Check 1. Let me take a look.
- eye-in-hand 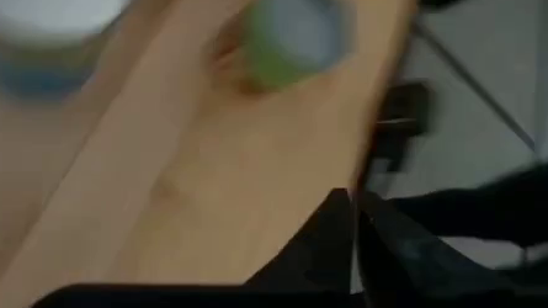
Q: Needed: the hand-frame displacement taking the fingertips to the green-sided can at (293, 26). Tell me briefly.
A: 2.8 centimeters to the left, 3.7 centimeters up and 17.1 centimeters forward to get there.
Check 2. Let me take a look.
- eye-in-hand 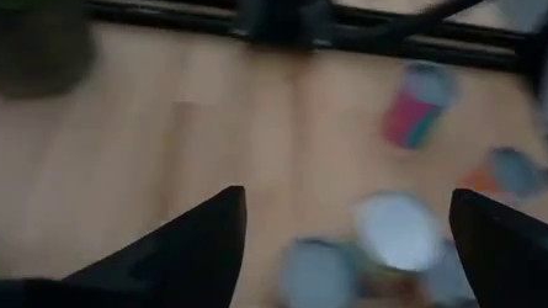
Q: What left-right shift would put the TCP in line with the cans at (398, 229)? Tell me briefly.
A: Roughly 5.0 centimeters to the right.
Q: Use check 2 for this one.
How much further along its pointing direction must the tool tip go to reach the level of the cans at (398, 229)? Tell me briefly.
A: Around 17.4 centimeters forward.
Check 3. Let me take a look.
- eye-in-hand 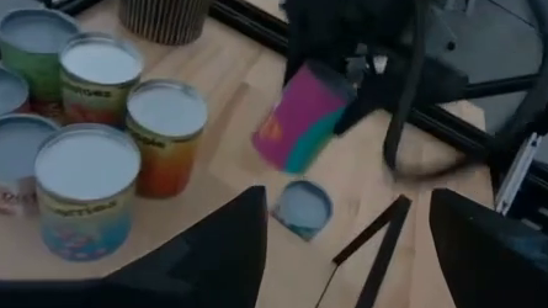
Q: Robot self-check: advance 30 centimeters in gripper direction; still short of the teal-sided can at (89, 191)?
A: no
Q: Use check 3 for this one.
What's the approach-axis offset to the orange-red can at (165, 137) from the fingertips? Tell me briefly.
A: Roughly 21.0 centimeters ahead of the tips.
